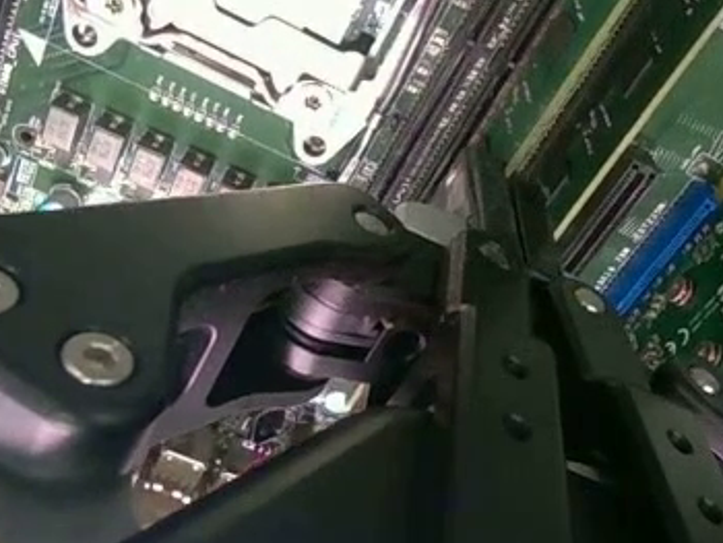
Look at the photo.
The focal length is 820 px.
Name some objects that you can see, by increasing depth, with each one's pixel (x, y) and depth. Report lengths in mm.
- black RAM slot: [622, 188]; 190 mm
- blue slot connector: [697, 205]; 192 mm
- cylindrical capacitor: [60, 197]; 202 mm

